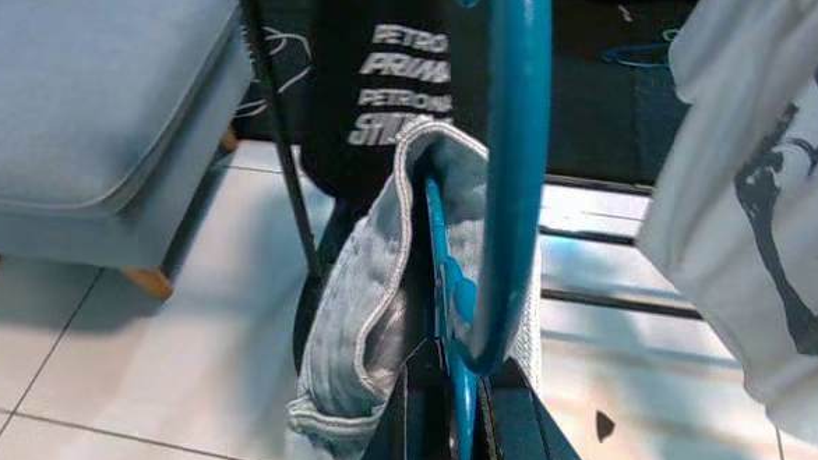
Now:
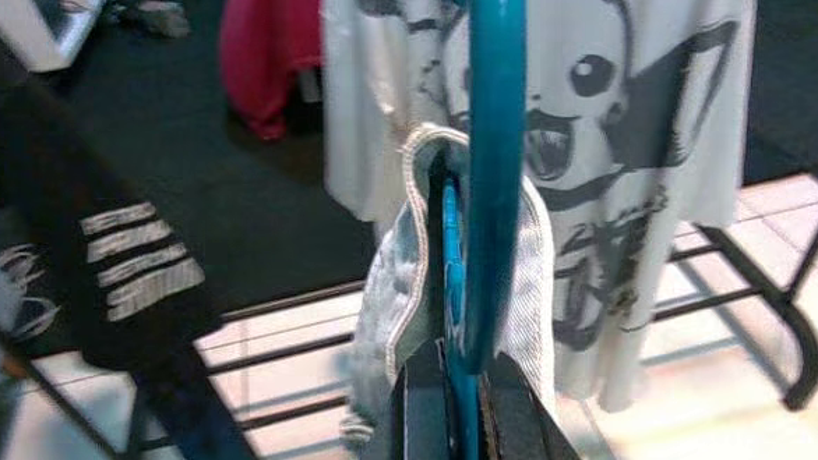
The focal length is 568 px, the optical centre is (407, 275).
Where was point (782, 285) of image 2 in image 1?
out of view
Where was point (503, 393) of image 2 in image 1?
on the gripper
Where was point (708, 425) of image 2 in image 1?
out of view
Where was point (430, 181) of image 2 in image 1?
moved
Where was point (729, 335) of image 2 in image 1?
out of view
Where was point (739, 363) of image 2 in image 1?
out of view
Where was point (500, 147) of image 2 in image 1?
on the gripper
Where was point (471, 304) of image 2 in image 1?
on the gripper
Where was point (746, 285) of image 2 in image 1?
out of view
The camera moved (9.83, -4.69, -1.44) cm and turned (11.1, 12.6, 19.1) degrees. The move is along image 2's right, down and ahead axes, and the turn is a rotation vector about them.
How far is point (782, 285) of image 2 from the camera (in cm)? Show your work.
In image 1: out of view, so can't triangulate
Estimated depth ≈ 115.9 cm
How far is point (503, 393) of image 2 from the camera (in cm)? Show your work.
In image 1: it moves with the camera, so can't triangulate
Estimated depth ≈ 8.3 cm
